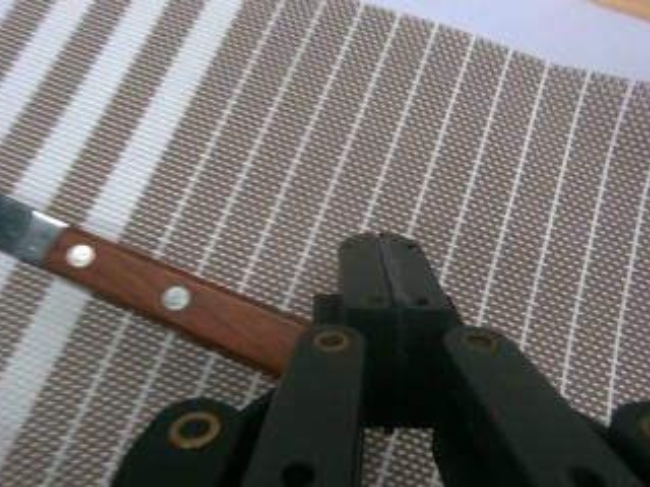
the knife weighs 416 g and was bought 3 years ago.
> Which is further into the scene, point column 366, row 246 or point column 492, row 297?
point column 492, row 297
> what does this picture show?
it shows a black gripper over a striped woven mat, with a wooden-handled knife lying on the left.
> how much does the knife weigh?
the knife weighs 416 g.
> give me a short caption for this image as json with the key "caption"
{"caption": "a gripper beside a wooden-handled knife on a striped woven mat"}
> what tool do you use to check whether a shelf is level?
a spirit level
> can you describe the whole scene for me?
a black robot gripper reaches in from the bottom of the view, with its fingers close together. next to it, a knife with a riveted wooden handle lies on a woven brown and white striped mat. a pale surface shows past the edge of the mat at the top.
